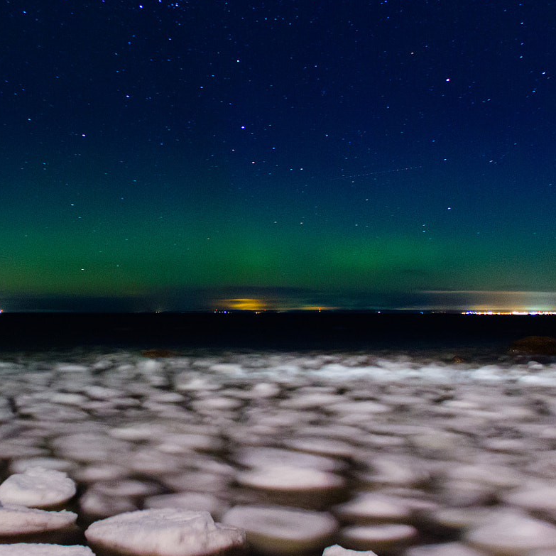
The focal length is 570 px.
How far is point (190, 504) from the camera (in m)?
1.919
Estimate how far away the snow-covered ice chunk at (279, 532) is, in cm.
172.9
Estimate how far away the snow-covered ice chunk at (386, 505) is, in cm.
187.0
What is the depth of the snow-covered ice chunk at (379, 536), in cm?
165.1
